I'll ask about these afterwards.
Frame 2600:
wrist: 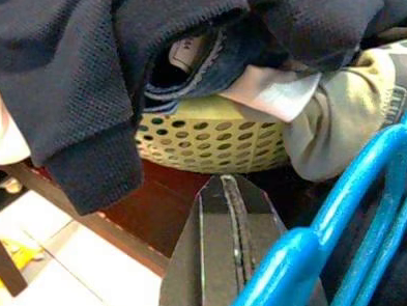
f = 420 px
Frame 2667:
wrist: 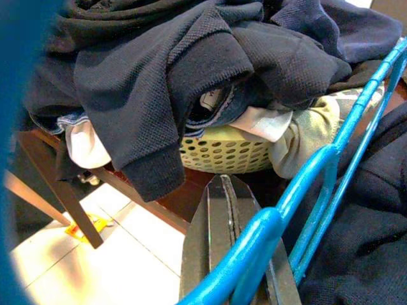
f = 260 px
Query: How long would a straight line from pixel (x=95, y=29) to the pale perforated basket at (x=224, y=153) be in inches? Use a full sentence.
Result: Going straight from pixel (x=95, y=29) to the pale perforated basket at (x=224, y=153) covers 5.1 in.
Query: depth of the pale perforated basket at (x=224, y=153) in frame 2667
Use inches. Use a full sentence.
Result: Looking through the camera, the pale perforated basket at (x=224, y=153) in frame 2667 is about 8.6 in away.
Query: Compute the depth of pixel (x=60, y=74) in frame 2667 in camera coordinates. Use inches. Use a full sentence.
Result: Along the camera's viewing axis, pixel (x=60, y=74) in frame 2667 is 7.0 in out.
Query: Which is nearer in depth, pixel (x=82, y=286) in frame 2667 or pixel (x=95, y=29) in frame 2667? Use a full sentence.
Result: Of pixel (x=95, y=29) in frame 2667 and pixel (x=82, y=286) in frame 2667, the one nearer the lens is pixel (x=95, y=29) in frame 2667.
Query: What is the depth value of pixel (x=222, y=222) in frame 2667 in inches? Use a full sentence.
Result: The depth of pixel (x=222, y=222) in frame 2667 is 3.0 in.
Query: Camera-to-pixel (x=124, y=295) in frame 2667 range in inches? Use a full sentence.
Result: The estimated depth of pixel (x=124, y=295) in frame 2667 from the camera is 32.2 in.
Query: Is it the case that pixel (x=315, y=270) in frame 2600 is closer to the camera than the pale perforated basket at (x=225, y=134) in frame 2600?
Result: Yes.
